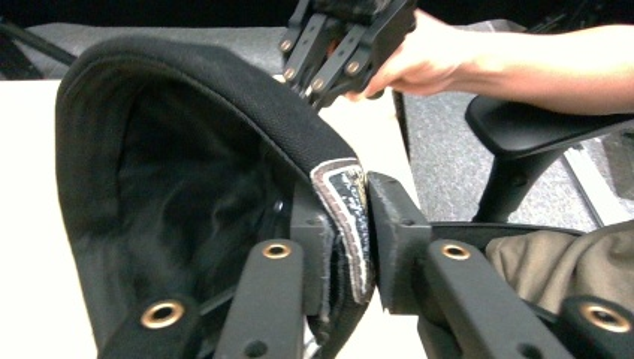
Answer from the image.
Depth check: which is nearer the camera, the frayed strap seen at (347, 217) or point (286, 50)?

The frayed strap seen at (347, 217)

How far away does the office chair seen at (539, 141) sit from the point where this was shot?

Roughly 340 mm

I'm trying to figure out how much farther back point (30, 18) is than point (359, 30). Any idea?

Roughly 1230 mm

